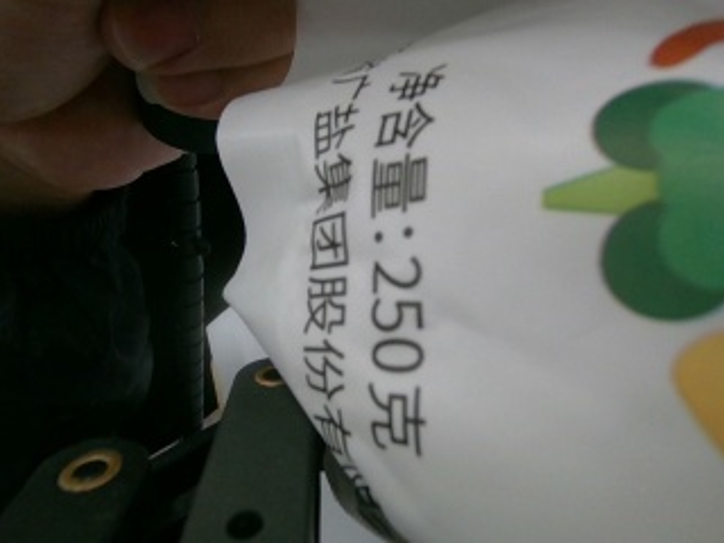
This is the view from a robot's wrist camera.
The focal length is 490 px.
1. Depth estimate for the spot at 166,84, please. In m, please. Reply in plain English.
Measured from the camera, the spot at 166,84 is 0.10 m away.
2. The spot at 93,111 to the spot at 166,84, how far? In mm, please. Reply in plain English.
A string stretched from the spot at 93,111 to the spot at 166,84 would measure 21 mm.
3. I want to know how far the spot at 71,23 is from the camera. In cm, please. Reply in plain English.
The range from the camera to the spot at 71,23 is 8 cm.
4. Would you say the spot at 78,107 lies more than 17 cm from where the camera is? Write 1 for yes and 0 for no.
0
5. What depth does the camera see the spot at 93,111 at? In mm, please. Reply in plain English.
Measured from the camera, the spot at 93,111 is 111 mm away.
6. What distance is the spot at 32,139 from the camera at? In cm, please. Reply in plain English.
The depth of the spot at 32,139 is 11 cm.
